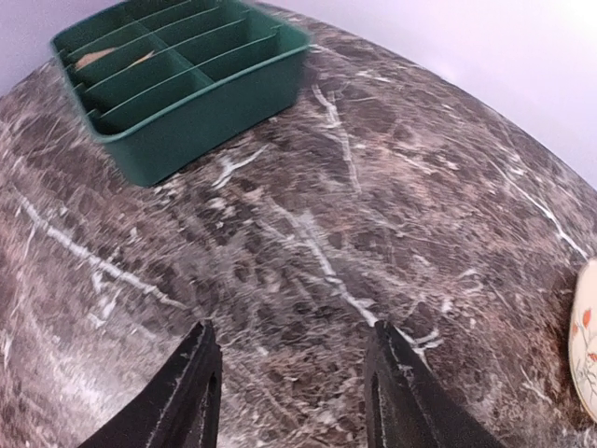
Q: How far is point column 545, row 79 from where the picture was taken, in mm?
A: 318 mm, roughly.
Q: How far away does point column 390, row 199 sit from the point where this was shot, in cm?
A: It's about 29.8 cm away.
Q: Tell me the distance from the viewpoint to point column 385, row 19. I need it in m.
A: Estimated at 0.423 m.
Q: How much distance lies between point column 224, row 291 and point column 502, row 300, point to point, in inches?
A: approx 10.0 in
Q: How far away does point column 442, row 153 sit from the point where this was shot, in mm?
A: Depth: 333 mm.
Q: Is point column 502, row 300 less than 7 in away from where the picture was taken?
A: nope
